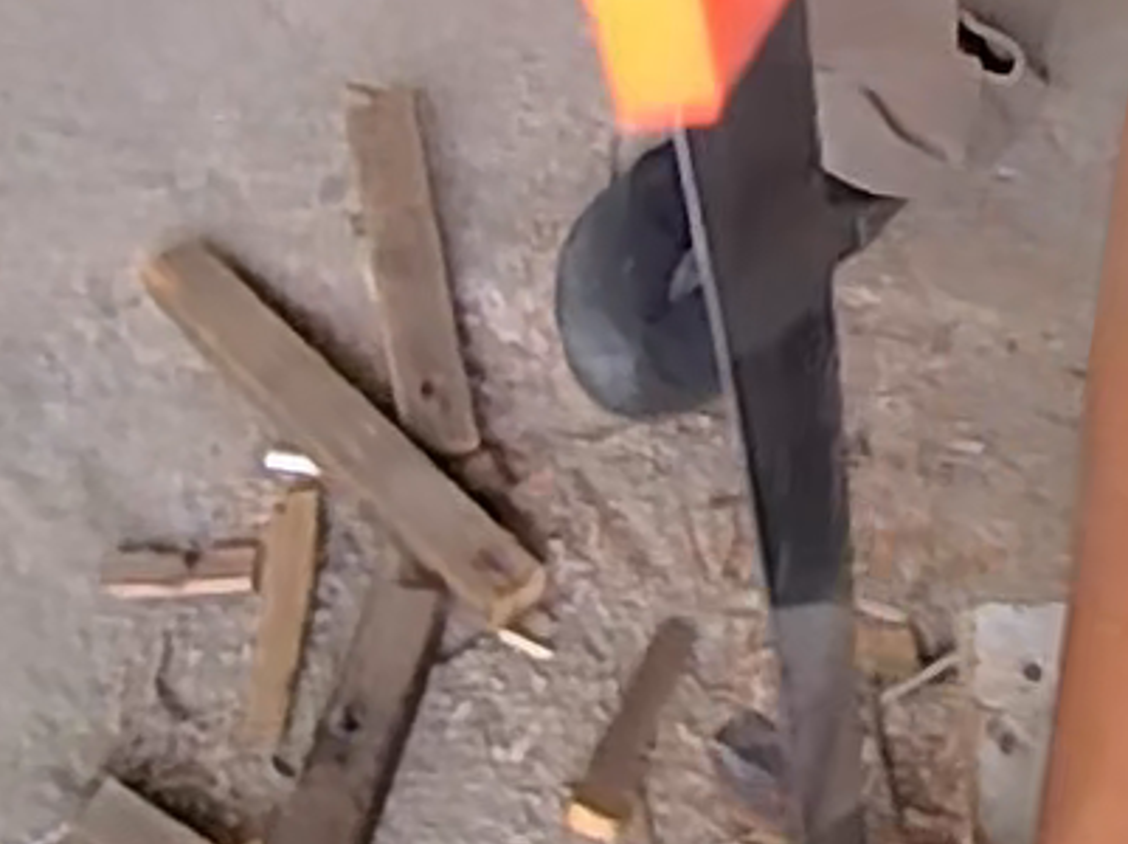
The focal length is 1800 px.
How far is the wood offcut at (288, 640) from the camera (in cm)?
70.7
